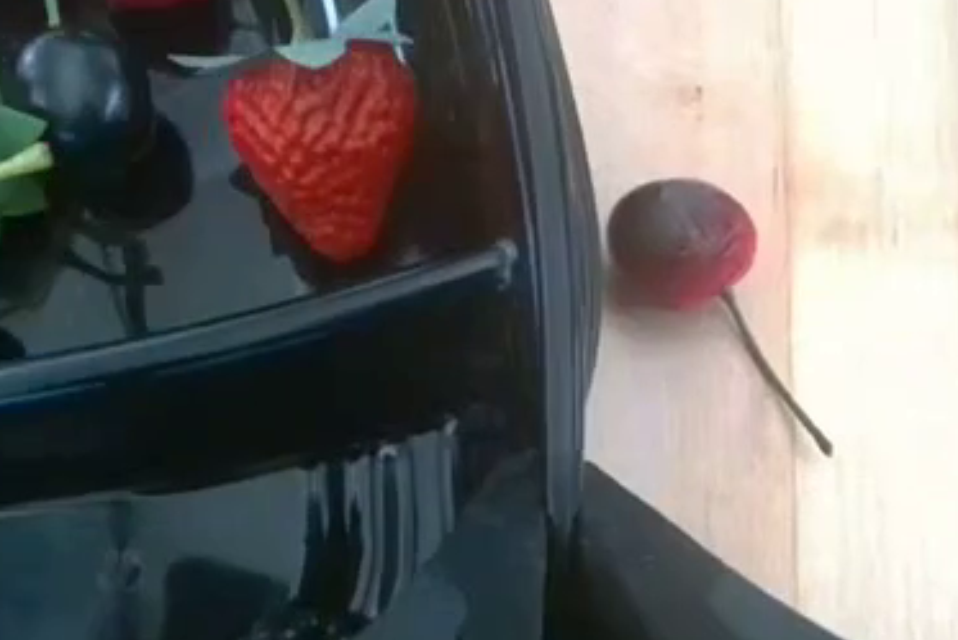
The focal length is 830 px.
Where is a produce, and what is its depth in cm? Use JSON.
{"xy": [86, 86], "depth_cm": 13.5}
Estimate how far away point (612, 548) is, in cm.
7.8
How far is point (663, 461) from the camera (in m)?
0.14
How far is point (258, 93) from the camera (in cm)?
13.2
